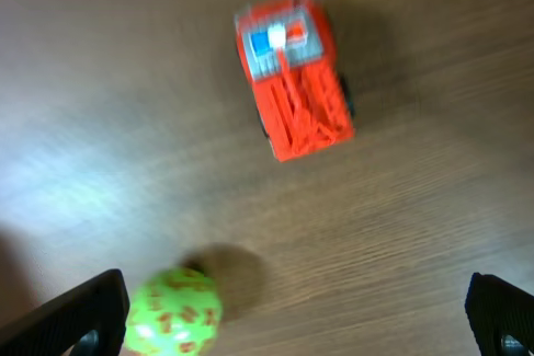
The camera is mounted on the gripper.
In top-left-origin pixel coordinates, would checking whether the y of the round green-and-yellow paddle toy at column 173, row 318 is below the y of the red toy vehicle at column 285, row 44 numerically return true?
Answer: no
If the arm must grab whichever item is horizontally nearer the right edge of the image, which does it take, the red toy vehicle at column 285, row 44 or the round green-and-yellow paddle toy at column 173, row 318?
Answer: the red toy vehicle
If the image were flipped top to bottom before planning, on which side, left or right, would the round green-and-yellow paddle toy at column 173, row 318 appear?
Answer: left
If y counts upward from the bottom of the image, does max(y of the red toy vehicle at column 285, row 44, y of the round green-and-yellow paddle toy at column 173, row 318) equal the y of the red toy vehicle at column 285, row 44?
Answer: yes
